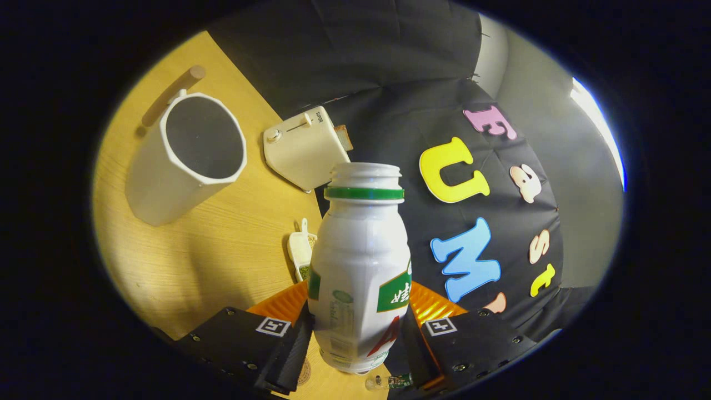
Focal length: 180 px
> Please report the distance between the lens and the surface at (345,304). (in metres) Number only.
0.08
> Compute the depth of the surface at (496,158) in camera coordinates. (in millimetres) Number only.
750
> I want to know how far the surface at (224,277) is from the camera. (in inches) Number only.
6
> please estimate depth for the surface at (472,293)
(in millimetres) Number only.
582
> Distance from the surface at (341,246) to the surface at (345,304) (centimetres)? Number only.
3
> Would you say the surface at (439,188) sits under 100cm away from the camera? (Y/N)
Y
